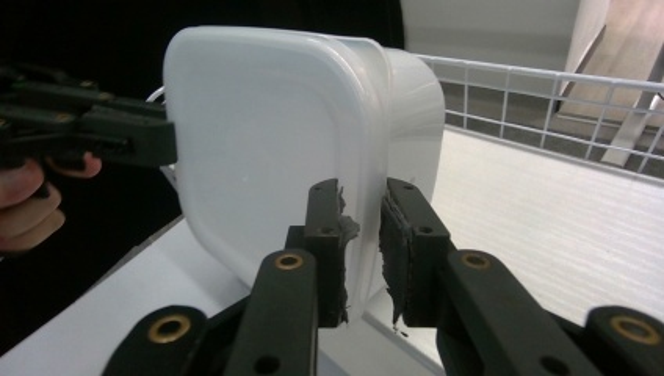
For the point at (503, 281) and the point at (99, 93), whose distance to the camera is larger?
point at (99, 93)
Judging from the image, how far is the point at (85, 124) from the point at (138, 296)? (in cm)
38.4
distance the point at (644, 140) and the point at (409, 18)
(in cm)
107.9
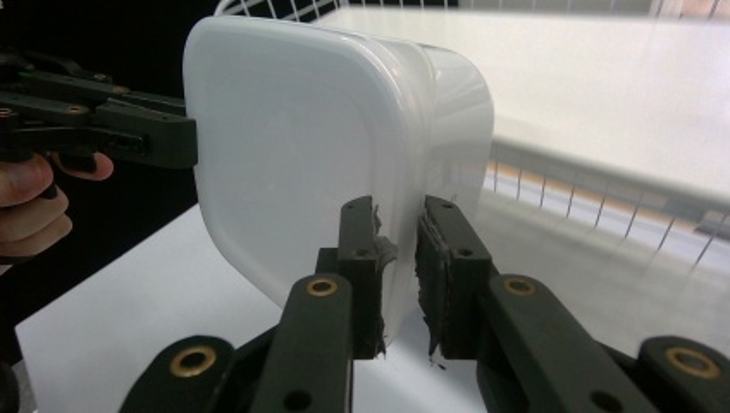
For the point at (343, 195) and the point at (45, 317), whose distance to the camera is larger?
point at (45, 317)
Judging from the image, how far is the point at (605, 281) from the point at (343, 195)? (in cm)
27.4
distance the point at (50, 150) and the point at (73, 117)
(in cm)
1.7
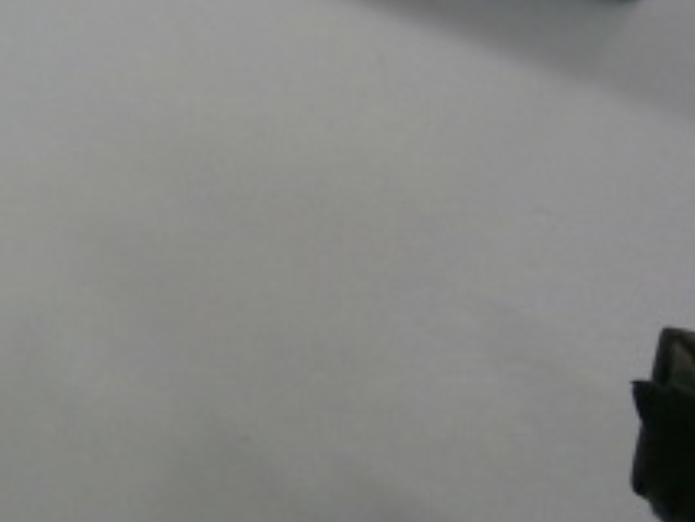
For the point at (319, 109) and the point at (227, 274), whose distance to the camera is larger?
point at (319, 109)
Judging from the image, how far is the point at (362, 336) from the point at (336, 188)? (in cm)
4.1
distance the point at (319, 109) and the point at (299, 474)
(in cm)
9.9
